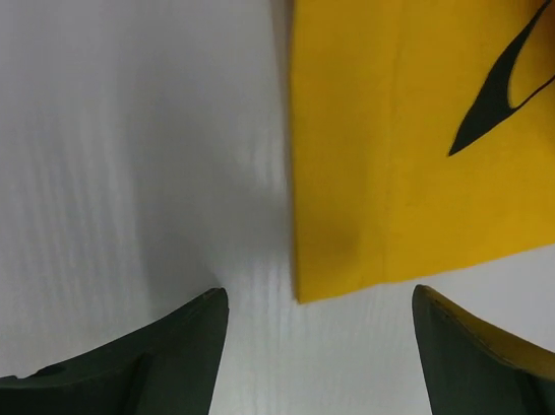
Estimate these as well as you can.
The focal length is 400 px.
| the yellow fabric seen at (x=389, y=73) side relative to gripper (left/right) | Right. |
